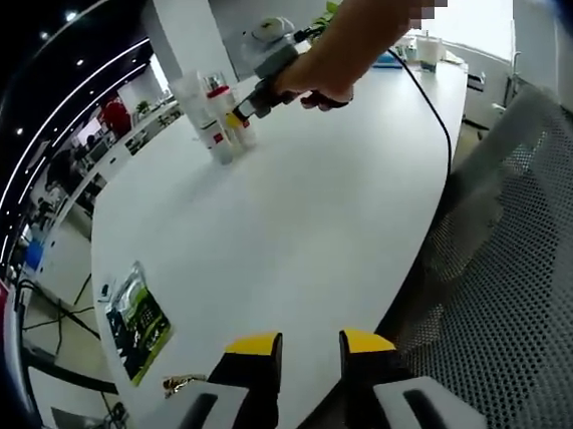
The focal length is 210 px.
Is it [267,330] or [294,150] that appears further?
[294,150]

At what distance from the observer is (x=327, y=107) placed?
10.85 inches

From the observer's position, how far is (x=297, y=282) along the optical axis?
18.5 cm

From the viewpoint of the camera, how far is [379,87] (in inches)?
18.95

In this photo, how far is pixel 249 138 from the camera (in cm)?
38.2

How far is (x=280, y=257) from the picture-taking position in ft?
0.685

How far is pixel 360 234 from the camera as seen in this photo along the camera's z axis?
19.9 centimetres

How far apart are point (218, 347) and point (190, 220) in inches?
7.63

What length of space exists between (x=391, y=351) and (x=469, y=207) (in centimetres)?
18.9

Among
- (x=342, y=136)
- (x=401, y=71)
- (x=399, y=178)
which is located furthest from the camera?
(x=401, y=71)

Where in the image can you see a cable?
(433, 111)

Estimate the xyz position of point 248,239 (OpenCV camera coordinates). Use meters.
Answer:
(-0.043, 0.027, 0.237)

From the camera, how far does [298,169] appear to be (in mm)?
295

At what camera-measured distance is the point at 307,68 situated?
0.194m

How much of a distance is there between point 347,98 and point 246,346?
26.8 centimetres

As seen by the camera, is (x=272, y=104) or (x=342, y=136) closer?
(x=272, y=104)

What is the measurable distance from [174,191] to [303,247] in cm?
30.3

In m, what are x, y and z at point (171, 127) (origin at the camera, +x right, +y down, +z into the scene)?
(-0.561, -0.427, 0.854)

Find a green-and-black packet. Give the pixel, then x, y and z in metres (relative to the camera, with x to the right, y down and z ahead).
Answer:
[137, 318], at (-0.203, 0.128, 0.205)
